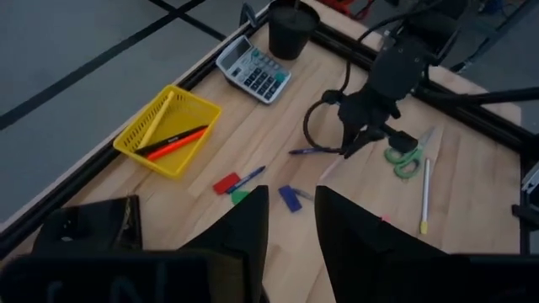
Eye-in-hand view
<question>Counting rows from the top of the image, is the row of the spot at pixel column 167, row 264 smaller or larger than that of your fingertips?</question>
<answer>Larger.</answer>
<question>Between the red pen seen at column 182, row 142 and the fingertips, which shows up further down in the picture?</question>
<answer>The fingertips.</answer>
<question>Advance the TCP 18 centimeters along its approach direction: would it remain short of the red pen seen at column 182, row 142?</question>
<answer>Yes.</answer>
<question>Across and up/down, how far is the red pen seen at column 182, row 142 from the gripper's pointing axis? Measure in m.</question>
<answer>0.170 meters left; 0.092 meters down.</answer>
